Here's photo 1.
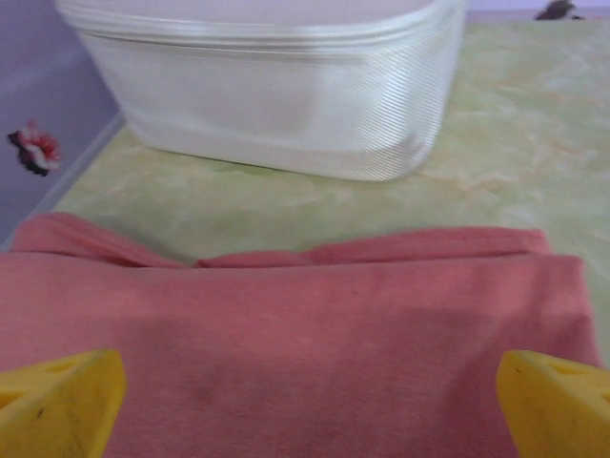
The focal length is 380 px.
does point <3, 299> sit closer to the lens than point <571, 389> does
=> no
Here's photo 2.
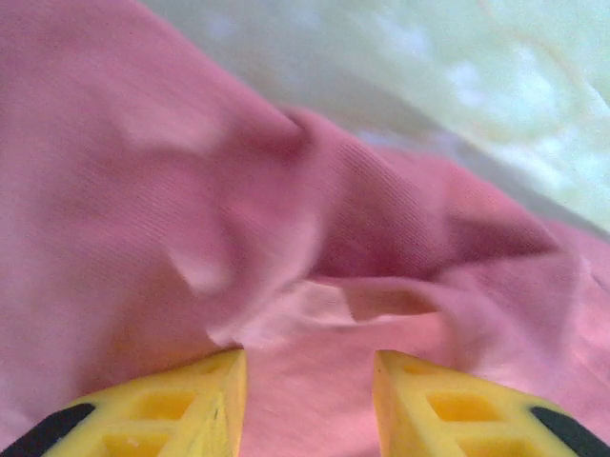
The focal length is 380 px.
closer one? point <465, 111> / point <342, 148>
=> point <342, 148>
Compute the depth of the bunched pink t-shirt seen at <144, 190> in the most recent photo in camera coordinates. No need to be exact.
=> 0.08 meters
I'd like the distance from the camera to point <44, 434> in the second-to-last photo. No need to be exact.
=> 0.07 meters
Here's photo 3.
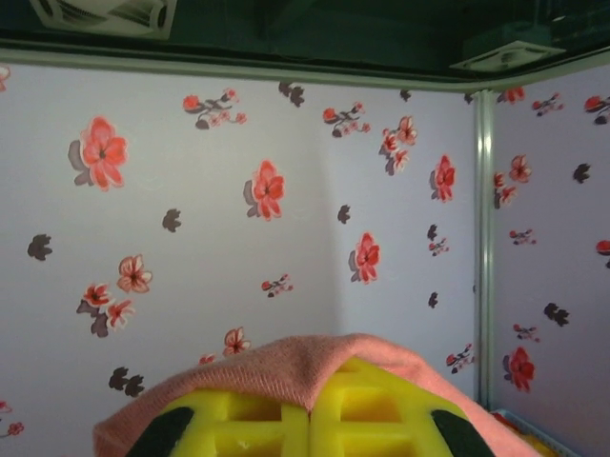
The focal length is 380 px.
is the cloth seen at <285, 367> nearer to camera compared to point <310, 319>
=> yes
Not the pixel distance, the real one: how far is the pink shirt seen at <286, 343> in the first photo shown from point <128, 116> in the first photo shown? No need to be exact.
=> 0.20 meters
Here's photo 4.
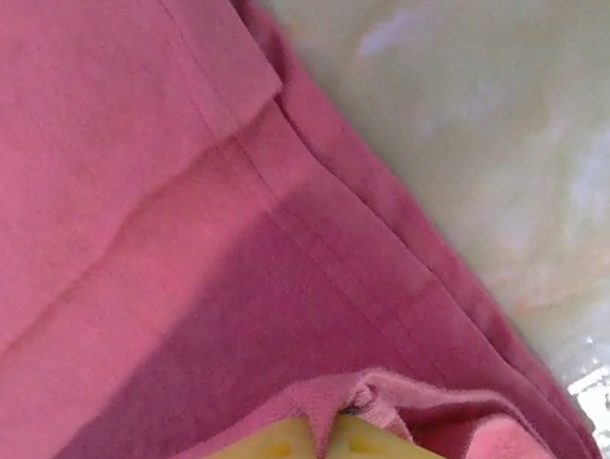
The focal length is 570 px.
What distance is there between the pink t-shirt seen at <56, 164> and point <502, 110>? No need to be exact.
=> 0.12 meters
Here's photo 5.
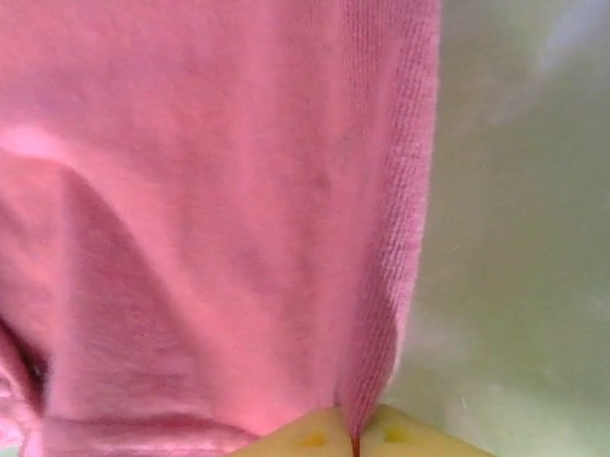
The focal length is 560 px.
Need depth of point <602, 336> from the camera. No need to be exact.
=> 0.09 meters
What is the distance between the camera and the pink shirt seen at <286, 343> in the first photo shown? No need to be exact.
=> 0.13 meters
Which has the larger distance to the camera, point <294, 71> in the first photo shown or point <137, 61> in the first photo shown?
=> point <137, 61> in the first photo shown
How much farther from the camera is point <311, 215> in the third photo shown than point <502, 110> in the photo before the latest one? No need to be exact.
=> 0.67 meters
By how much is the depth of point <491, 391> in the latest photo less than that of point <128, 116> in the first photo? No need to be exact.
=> 0.15 meters
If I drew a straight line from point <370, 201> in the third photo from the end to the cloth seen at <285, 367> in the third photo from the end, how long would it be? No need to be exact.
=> 0.80 meters
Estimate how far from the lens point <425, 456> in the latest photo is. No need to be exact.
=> 0.07 meters
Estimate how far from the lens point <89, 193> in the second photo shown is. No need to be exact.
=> 0.08 meters
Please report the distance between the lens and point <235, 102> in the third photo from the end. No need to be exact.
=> 0.71 meters
